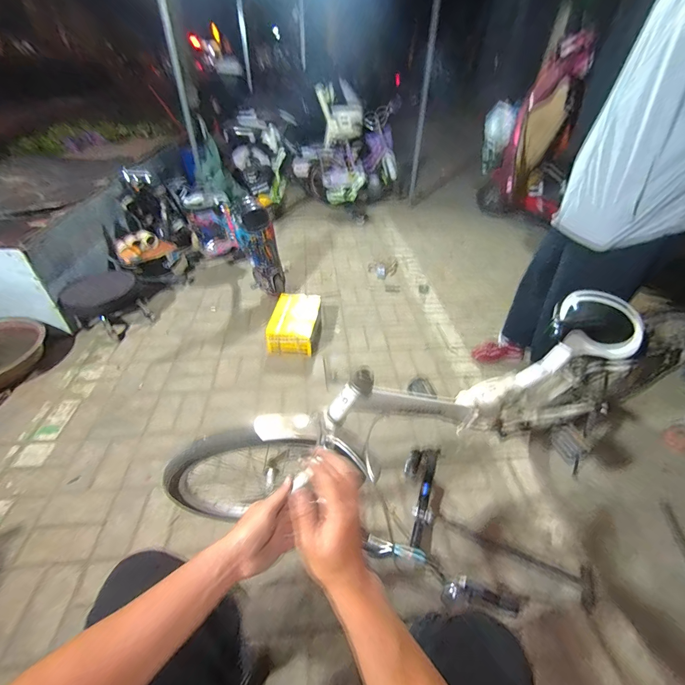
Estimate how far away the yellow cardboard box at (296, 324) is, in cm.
154.8
